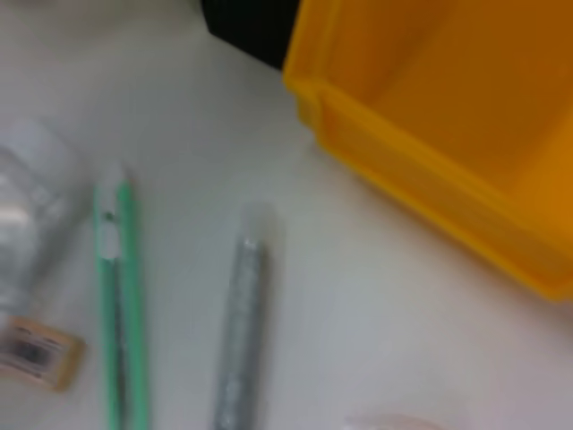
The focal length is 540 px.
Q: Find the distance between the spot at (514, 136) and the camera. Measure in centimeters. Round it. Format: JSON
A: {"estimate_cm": 26}
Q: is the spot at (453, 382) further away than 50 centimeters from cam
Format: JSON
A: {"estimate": false}
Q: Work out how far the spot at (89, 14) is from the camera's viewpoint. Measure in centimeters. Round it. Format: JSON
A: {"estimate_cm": 30}
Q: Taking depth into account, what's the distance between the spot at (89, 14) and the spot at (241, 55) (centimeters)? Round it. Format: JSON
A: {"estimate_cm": 9}
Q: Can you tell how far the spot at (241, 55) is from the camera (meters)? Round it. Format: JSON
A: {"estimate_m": 0.28}
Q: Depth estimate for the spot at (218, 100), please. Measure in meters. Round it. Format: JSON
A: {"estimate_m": 0.27}
